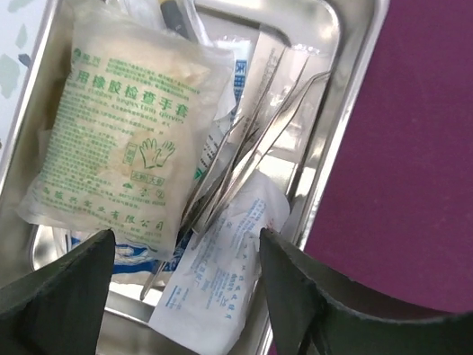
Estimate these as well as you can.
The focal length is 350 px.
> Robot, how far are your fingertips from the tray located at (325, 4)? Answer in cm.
15.7 centimetres
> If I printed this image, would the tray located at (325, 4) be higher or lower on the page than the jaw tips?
higher
